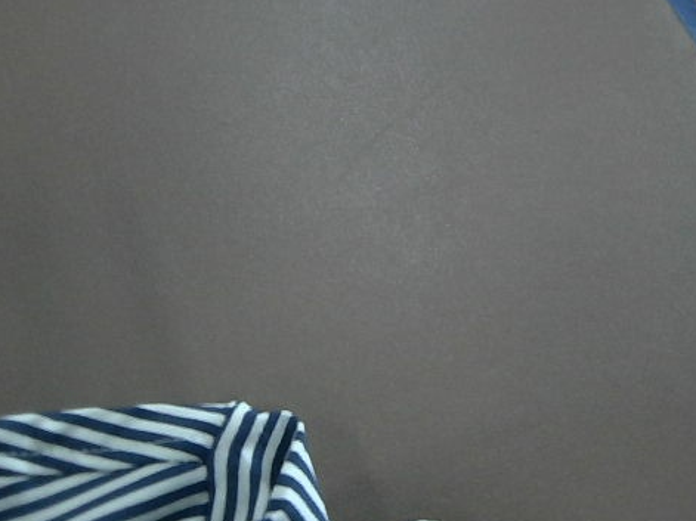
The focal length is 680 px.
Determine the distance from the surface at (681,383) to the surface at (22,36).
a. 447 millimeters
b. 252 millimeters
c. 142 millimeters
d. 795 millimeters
b
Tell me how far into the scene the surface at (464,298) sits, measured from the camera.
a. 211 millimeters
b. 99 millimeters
a
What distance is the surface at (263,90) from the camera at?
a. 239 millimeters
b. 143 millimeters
a
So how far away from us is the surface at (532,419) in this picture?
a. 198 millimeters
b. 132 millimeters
a
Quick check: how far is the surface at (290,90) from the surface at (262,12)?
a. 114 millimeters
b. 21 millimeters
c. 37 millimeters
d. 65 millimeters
c
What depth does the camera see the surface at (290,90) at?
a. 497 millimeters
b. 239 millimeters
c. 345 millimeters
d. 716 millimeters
b
